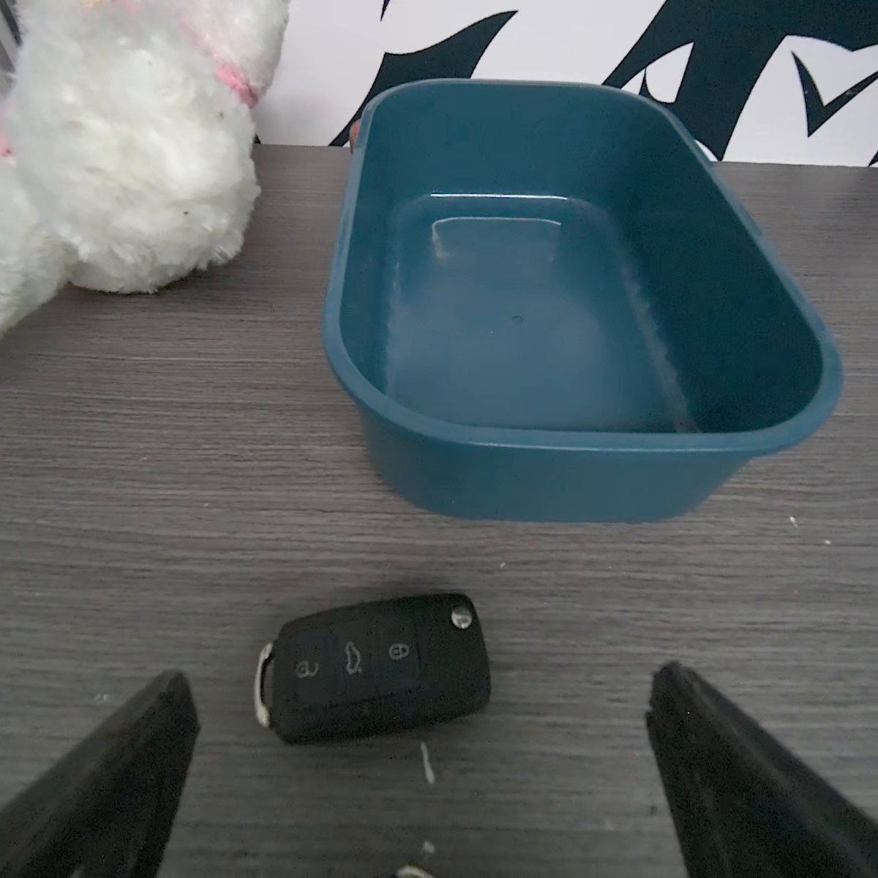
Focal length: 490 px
Distance, please: fingertips to the car key. Measure in centimetres. A rough figure will do. Say it as you would aloud. -> five centimetres
Distance, please: fingertips to the storage box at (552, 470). Measure in centimetres. A rough figure will do. Say it as you would aloud. -> eight centimetres
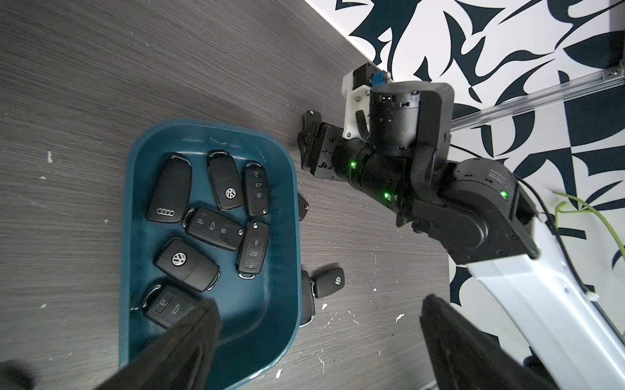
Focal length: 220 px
Distance, please: fingertips to the storage box at (250, 304). Measure in centimetres. A rough figure will do. Say it as you would aloud. -> twenty-three centimetres
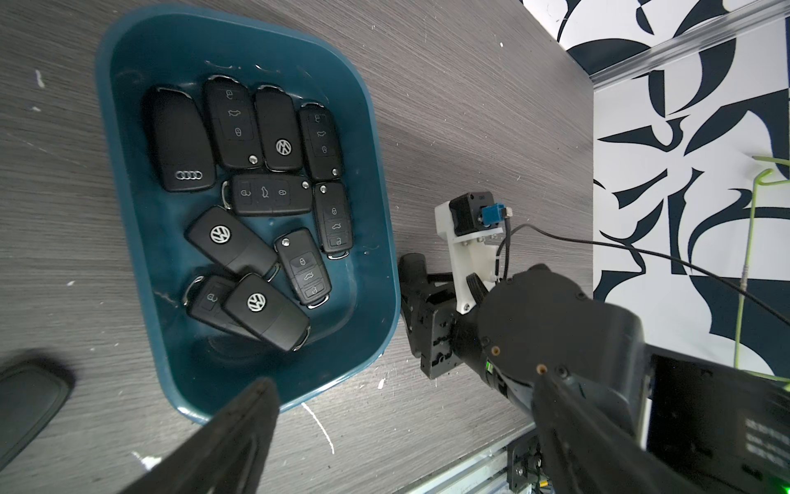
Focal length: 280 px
Distance, please: fingertips to the box at (132, 215). Measure in centimetres. A rough figure will do. Say it as you would aloud. -> sixteen centimetres
